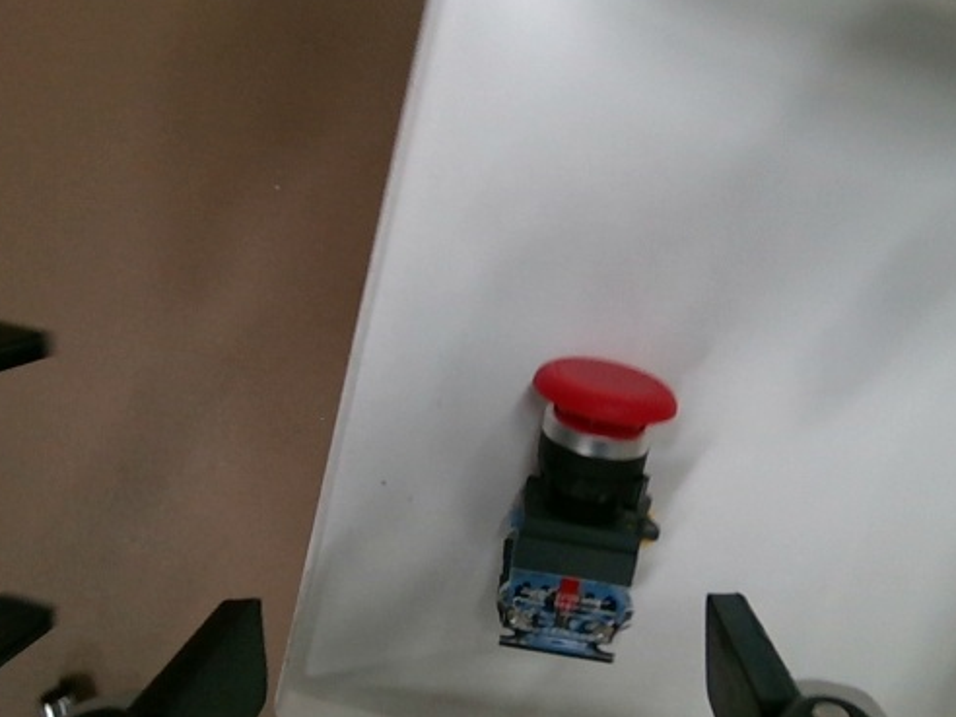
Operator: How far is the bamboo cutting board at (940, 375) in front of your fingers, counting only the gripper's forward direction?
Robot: Not in frame.
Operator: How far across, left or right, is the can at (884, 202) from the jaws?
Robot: Not in this picture.
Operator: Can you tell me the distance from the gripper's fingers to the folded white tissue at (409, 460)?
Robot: Not visible.
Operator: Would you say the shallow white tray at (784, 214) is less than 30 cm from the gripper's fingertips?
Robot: Yes.
